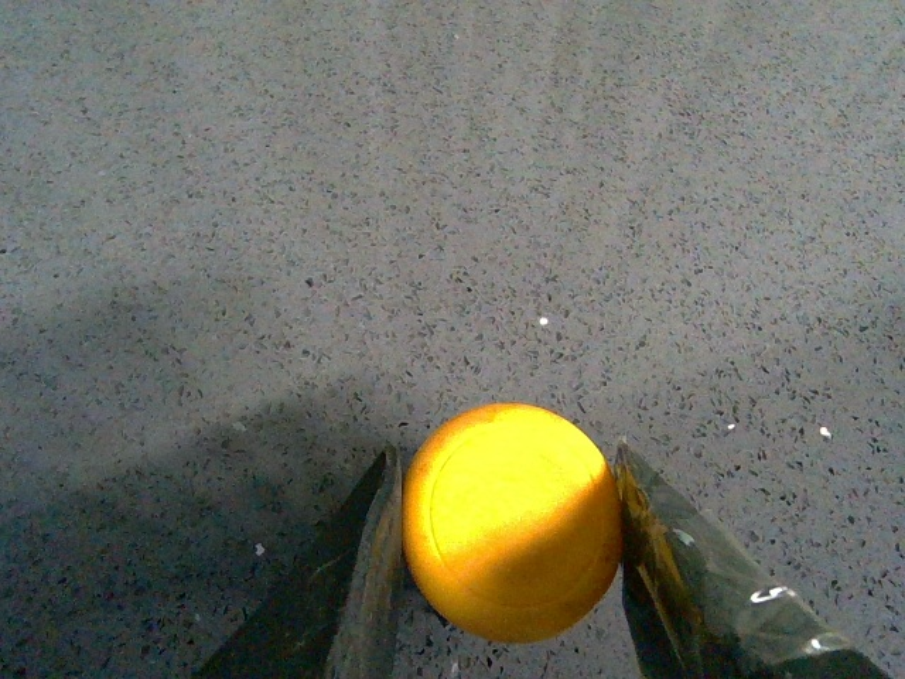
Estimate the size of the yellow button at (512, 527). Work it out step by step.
Physical size ≈ 3.7 cm
Endpoints: (512, 403), (512, 641)
Size in pixels = 641 - 403 = 238 px
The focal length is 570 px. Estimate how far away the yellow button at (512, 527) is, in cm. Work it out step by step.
Depth = focal length × physical size / size in pixels = 570 × 3.7 / 238 = 8.9 cm
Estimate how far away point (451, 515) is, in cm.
8.9
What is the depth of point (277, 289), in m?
0.201
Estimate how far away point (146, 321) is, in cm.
19.0
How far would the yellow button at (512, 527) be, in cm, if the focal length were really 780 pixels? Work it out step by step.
Depth = focal length × physical size / size in pixels = 780 × 3.7 / 238 = 12.1 cm
